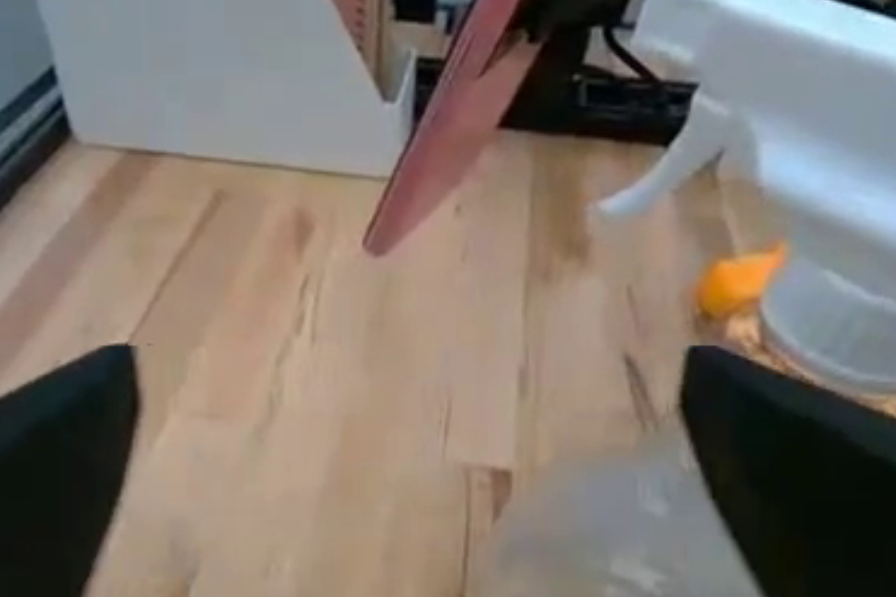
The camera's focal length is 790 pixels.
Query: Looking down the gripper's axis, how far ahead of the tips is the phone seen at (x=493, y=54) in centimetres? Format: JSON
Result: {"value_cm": 13.7}
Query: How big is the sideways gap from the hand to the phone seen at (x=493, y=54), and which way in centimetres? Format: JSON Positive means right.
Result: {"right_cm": 3.2}
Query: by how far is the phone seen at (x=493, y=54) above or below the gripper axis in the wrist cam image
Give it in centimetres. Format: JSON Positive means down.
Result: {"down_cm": -3.0}
